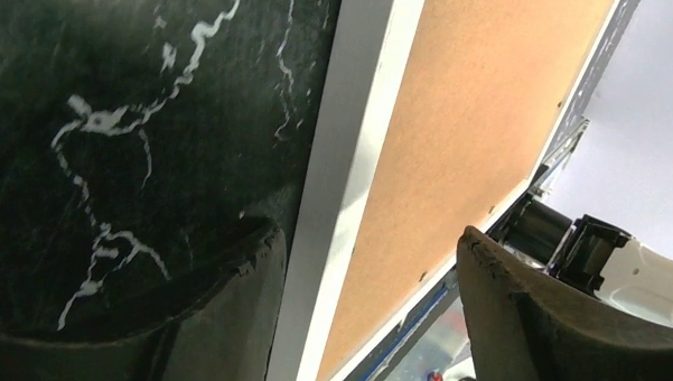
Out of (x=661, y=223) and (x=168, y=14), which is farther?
(x=661, y=223)

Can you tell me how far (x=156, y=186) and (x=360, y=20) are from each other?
6.2 centimetres

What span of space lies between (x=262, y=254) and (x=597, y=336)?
0.09m

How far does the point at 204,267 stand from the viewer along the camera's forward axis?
0.10 meters

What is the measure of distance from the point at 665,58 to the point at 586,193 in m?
0.24

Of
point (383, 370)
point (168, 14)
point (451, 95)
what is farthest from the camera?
point (383, 370)

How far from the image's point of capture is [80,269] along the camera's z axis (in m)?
0.10

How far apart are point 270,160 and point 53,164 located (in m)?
0.06

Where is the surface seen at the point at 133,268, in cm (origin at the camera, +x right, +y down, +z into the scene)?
(-4.5, 1.7, 11.2)

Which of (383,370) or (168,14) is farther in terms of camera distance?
(383,370)

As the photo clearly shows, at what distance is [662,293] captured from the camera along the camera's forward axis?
38.9 cm

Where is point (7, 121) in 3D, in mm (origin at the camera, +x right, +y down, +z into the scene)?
(-49, -10, 75)

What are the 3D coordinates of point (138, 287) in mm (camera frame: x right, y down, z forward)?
(-46, 22, 117)

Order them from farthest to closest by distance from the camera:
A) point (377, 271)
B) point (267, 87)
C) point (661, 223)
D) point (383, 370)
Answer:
point (661, 223) > point (383, 370) > point (377, 271) > point (267, 87)

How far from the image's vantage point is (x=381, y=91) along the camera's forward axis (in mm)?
129

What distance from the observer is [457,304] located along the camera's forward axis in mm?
560

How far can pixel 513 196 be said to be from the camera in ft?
1.37

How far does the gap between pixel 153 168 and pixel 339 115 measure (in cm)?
5.2

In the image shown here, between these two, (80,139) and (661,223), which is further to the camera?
(661,223)

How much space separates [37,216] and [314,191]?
7.6 cm

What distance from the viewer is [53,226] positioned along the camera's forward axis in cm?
9.1

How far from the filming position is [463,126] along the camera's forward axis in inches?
8.65

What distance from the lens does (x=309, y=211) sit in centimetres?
15.3
